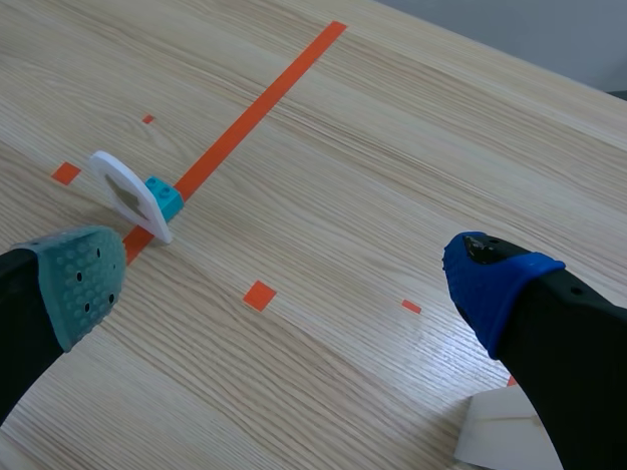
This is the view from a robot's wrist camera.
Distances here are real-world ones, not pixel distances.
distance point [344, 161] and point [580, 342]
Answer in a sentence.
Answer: distance from point [344, 161] to point [580, 342] is roughly 12.3 inches
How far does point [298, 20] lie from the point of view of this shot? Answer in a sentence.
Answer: The distance between the lens and point [298, 20] is 18.1 inches.
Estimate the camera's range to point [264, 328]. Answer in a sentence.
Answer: From where the picture was taken, point [264, 328] is about 11.8 inches away.
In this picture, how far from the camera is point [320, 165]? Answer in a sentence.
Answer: The camera sees point [320, 165] at a depth of 14.5 inches.
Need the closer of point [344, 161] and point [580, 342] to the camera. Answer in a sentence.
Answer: Between point [344, 161] and point [580, 342], the one more in the foreground is point [580, 342].
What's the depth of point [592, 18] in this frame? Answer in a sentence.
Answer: The range from the camera to point [592, 18] is 41.2 inches.
